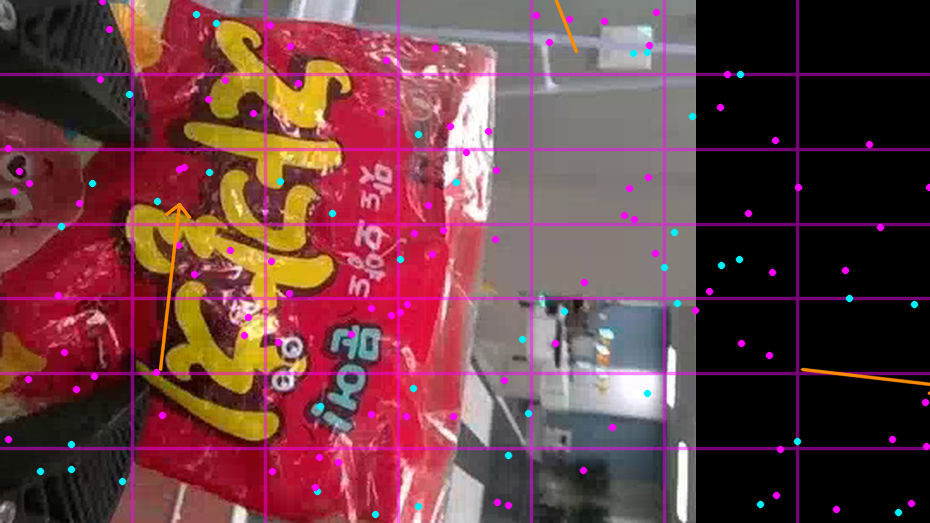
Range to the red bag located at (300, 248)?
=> 181 millimeters
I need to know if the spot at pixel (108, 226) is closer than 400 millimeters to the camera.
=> yes
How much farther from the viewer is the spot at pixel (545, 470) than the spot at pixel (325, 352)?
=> 7982 millimeters
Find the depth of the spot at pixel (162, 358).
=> 173 millimeters
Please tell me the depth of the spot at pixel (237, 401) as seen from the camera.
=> 174 millimeters
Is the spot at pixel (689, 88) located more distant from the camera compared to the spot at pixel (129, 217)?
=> yes
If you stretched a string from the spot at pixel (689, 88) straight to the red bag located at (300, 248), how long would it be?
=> 1522 millimeters
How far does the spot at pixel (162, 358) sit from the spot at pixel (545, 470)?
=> 8739 millimeters
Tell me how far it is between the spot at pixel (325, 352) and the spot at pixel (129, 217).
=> 60 millimeters
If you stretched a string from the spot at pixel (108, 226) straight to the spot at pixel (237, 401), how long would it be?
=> 55 millimeters
